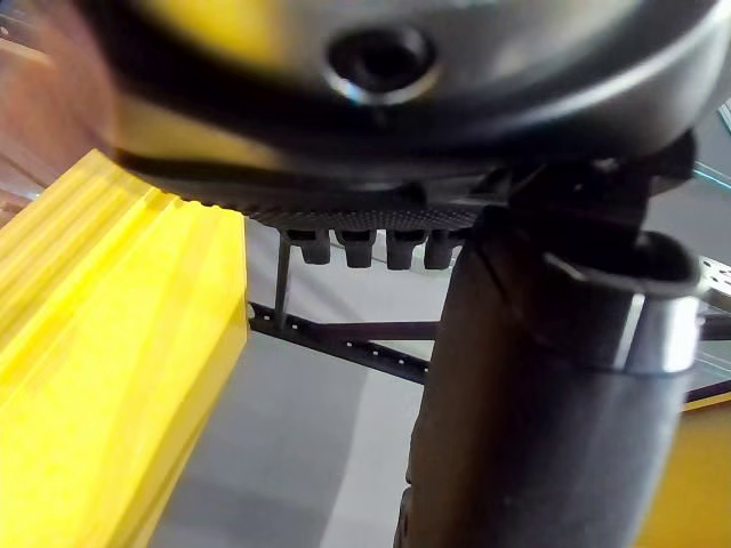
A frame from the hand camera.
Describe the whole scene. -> Dark, shiny mechanical parts fill the top and right of this close view, including a rounded piece with a round recess and a thick dark cylinder. A large yellow object with ridges is on the left, and another yellow surface shows at the lower right. Behind them are a grey surface and dark bars, one of them with holes along it.
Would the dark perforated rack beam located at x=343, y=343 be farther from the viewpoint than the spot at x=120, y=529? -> Yes.
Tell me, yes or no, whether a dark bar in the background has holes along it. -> Yes, a dark bar in the background has a row of holes along it.
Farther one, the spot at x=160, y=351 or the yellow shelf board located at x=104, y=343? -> The spot at x=160, y=351.
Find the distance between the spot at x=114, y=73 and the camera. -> Around 4.2 centimetres.
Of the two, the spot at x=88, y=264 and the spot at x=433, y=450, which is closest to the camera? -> The spot at x=433, y=450.
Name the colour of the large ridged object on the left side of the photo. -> It is bright yellow.
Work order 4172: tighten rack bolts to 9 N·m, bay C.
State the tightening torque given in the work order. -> The tightening torque is 9 N·m.
